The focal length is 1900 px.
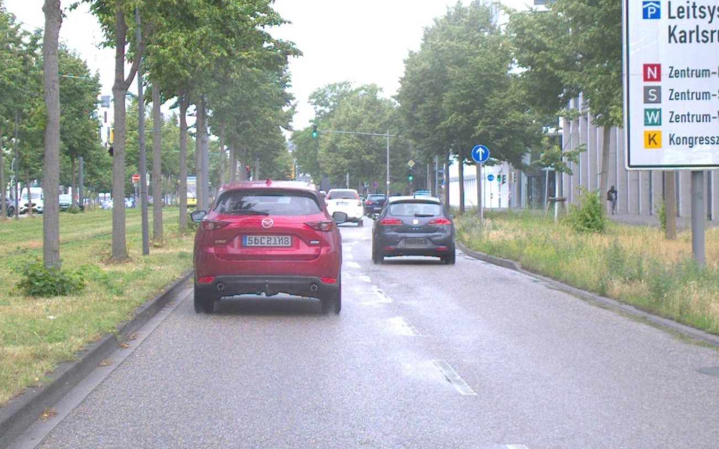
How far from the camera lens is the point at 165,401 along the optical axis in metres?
13.6

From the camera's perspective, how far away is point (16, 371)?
45.1 feet

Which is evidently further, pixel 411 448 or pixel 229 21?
pixel 229 21

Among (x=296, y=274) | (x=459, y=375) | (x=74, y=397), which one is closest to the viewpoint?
(x=74, y=397)

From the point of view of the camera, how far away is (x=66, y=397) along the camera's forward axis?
1332 centimetres

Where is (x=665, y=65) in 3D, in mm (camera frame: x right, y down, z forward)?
(4792, -2478, 29944)

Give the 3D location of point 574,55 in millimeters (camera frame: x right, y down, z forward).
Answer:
(6011, -4724, 53453)

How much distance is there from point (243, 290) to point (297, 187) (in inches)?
54.6

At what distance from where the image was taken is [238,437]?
38.5 feet

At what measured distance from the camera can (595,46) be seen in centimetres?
4422

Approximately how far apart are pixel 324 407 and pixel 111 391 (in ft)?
6.30

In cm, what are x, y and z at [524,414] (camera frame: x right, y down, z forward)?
(114, 131, 1321)

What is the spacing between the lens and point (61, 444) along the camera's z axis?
37.1 ft

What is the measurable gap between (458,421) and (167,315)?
10.2 metres

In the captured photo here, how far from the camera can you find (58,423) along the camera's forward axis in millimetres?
12321

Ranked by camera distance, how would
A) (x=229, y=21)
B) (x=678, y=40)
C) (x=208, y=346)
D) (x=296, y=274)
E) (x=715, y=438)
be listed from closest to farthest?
(x=715, y=438) → (x=208, y=346) → (x=296, y=274) → (x=678, y=40) → (x=229, y=21)

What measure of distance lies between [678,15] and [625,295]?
520cm

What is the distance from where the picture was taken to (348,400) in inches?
548

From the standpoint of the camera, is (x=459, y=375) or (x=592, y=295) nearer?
(x=459, y=375)

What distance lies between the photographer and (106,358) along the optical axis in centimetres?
1597

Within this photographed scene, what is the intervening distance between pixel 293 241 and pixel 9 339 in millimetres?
5877

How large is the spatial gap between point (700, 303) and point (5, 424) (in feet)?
44.1

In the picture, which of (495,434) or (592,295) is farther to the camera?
(592,295)
